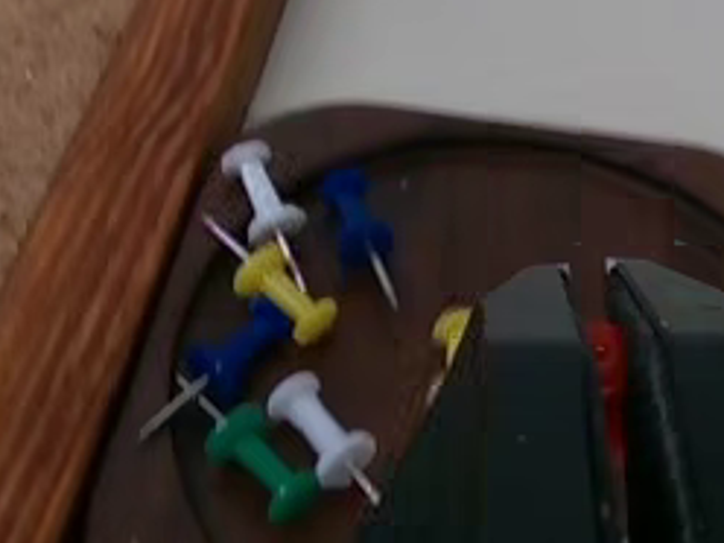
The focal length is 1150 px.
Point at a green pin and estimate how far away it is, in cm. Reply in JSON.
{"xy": [237, 439], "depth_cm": 13.2}
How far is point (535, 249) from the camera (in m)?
0.16
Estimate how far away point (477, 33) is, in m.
0.20
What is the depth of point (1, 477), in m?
0.12
